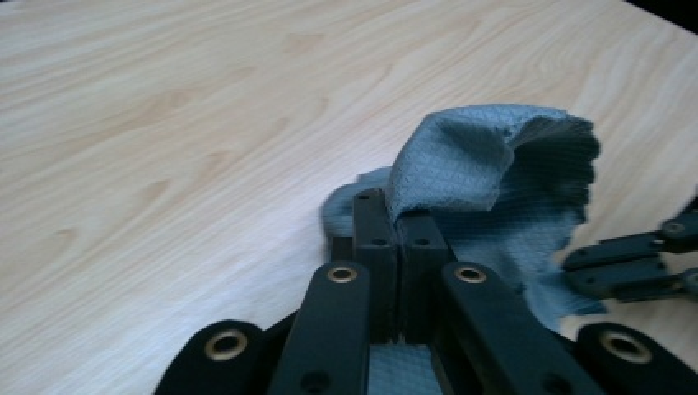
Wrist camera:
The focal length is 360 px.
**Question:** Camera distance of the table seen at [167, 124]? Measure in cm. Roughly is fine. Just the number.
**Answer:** 23

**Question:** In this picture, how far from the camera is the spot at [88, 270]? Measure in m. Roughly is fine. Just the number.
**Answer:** 0.17

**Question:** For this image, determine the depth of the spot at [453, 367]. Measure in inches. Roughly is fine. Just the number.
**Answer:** 3

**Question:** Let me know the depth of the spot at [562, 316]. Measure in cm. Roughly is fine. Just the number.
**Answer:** 18

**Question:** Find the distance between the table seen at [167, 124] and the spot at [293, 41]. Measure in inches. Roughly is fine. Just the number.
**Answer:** 5

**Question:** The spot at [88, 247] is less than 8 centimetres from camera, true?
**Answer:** no

